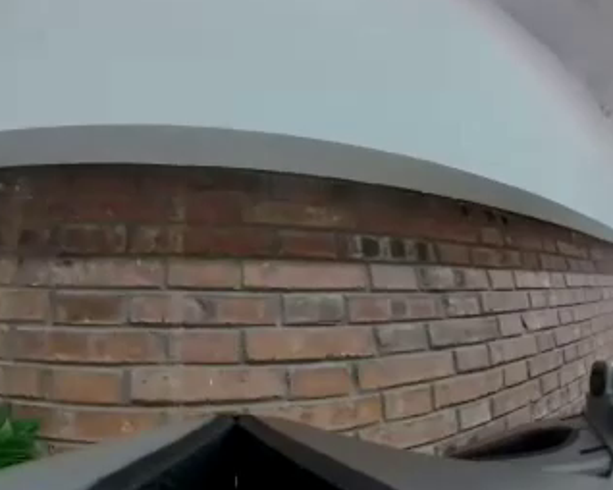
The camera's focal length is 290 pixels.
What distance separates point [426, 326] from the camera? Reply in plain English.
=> Estimated at 0.567 m.
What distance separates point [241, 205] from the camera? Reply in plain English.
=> Estimated at 0.505 m.
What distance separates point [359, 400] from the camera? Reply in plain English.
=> Estimated at 0.458 m.
